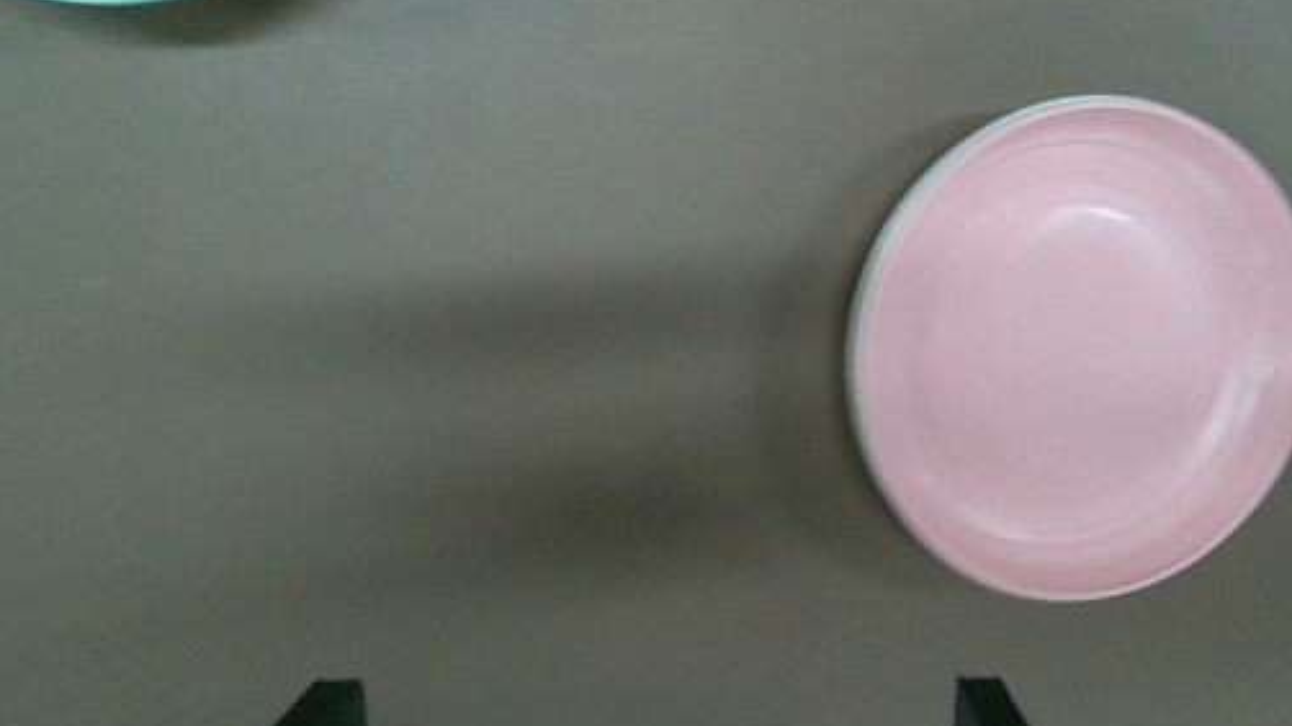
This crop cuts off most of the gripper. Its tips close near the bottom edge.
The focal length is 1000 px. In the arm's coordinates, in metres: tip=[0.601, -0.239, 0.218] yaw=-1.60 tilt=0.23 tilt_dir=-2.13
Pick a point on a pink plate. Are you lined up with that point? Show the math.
Pink plate: pixel (1087, 317)
Spot straight below the gripper: (579, 372)
Error right in the image ≈ 0.207 m
Error up in the image ≈ 0.010 m
Image right, in the arm's axes = (cos(yaw), sin(yaw)) = (cos(-1.60), sin(-1.60)) = (-0.029, -1.000)
Image up, in the arm's axes = (-sin(yaw), cos(yaw)) = (1.000, -0.029)
Move = error right × image right + error up × image up = 0.207 × (-0.029, -1.000) + 0.010 × (1.000, -0.029) = (0.004, -0.207) m
Goal = tip + move = (0.601, -0.239) + (0.004, -0.207) = (0.605, -0.446) m
Length of the move = √(0.004² + (-0.207)²) = 0.207 m
Lined up (within 0.02 m)? 0.207 ≥ 0.02, so no
